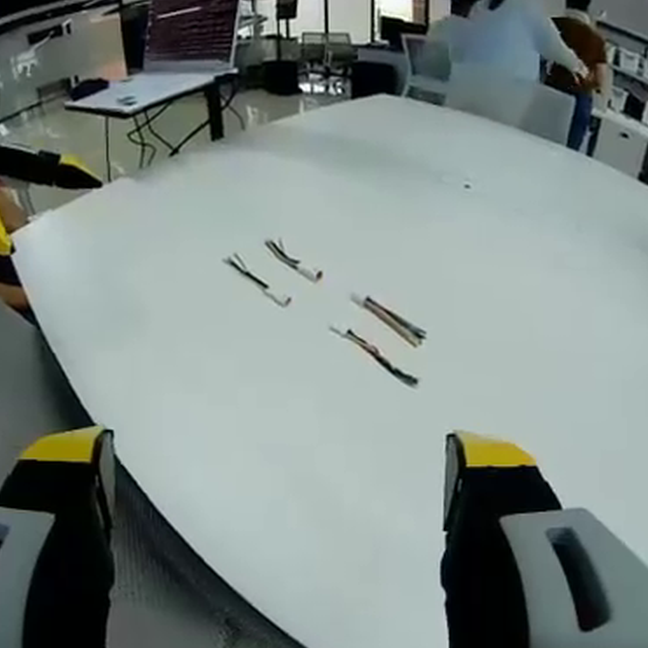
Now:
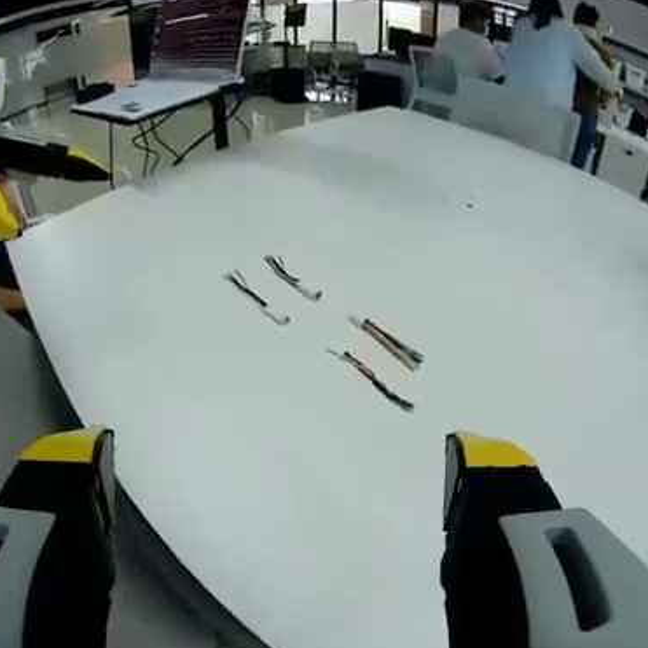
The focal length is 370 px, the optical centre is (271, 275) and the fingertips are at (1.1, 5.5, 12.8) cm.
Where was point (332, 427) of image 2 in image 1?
[337, 404]
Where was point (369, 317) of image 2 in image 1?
[370, 295]
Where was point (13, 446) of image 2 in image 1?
[17, 437]
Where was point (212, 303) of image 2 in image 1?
[211, 288]
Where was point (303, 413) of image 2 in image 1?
[307, 391]
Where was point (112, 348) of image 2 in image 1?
[109, 341]
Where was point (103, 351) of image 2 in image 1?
[101, 345]
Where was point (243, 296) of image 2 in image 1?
[243, 279]
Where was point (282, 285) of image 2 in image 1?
[282, 267]
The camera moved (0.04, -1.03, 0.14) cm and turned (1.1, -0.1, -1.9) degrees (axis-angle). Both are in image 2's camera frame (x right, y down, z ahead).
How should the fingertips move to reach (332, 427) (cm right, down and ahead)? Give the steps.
In image 1: (337, 404)
Lens distortion: too large to triangulate
Depth ~ 25.4 cm
Right of the camera ~ 4.5 cm
Down from the camera ~ 11.2 cm
Offset = (right, down, depth) - fingertips = (4.5, 11.2, 25.4) - (1.1, 5.5, 12.8) = (3.4, 5.7, 12.6) cm
Between the fingers? no
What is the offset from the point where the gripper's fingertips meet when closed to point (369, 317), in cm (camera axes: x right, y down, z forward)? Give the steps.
In image 1: (370, 295)
Lens distortion: too large to triangulate
Depth ~ 34.4 cm
Right of the camera ~ 9.4 cm
Down from the camera ~ 4.0 cm
Offset = (right, down, depth) - fingertips = (9.4, 4.0, 34.4) - (1.1, 5.5, 12.8) = (8.3, -1.5, 21.6) cm
Between the fingers? no
